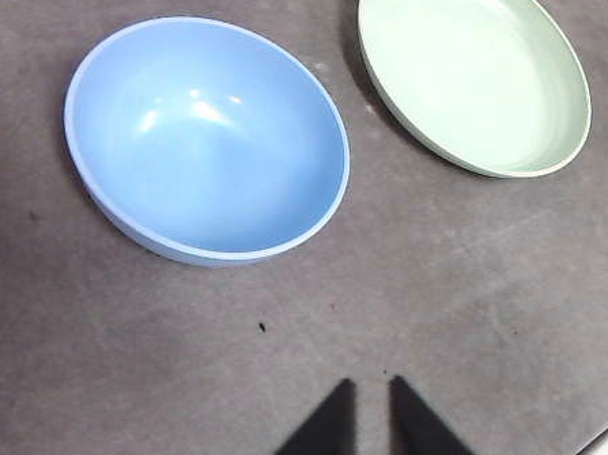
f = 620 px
Is the green plate at <475, 67> closer to the left or right edge of the photo?

right

Tapping the green plate at <475, 67> on its left edge sends it which way, toward the centre or away from the centre of the image?

away from the centre

